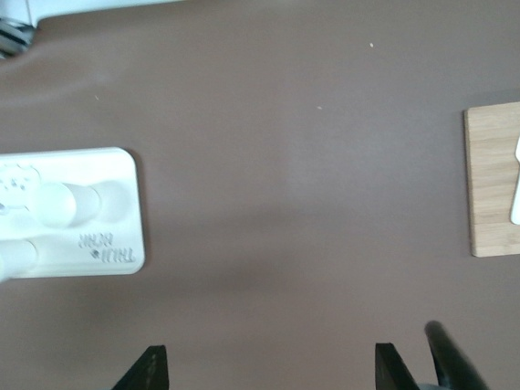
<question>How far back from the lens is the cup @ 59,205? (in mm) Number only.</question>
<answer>542</answer>
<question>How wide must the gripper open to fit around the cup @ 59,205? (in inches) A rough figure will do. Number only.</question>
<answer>3</answer>
